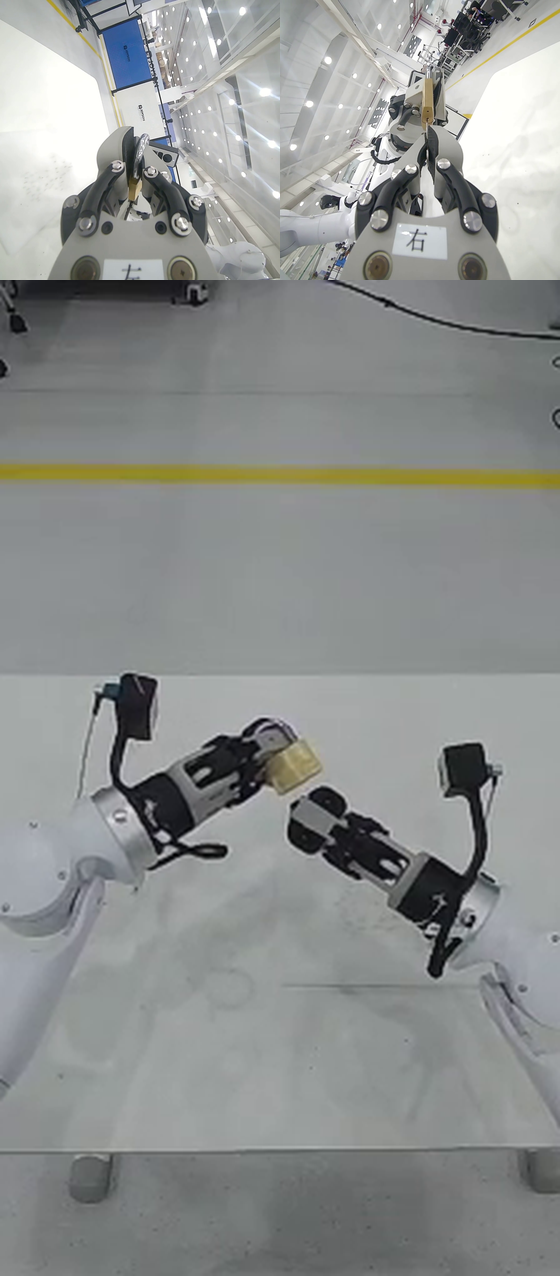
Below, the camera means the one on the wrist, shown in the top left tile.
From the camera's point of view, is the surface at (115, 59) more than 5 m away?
No

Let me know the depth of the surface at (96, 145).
Roughly 0.54 m.

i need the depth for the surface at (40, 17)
The depth is 1.17 m.

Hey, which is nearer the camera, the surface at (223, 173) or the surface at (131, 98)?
The surface at (131, 98).

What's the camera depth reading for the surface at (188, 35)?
Roughly 6.43 m.

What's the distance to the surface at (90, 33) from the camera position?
I'd say 2.46 m.

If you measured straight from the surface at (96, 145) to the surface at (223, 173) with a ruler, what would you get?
Around 8.34 m, point to point.

